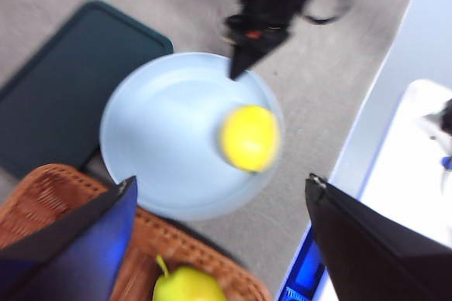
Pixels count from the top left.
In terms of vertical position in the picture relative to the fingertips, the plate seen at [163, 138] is further up.
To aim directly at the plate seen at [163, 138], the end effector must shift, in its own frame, down.
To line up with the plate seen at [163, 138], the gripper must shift left.
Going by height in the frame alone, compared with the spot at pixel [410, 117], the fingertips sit lower.
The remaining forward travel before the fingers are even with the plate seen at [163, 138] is 31 centimeters.
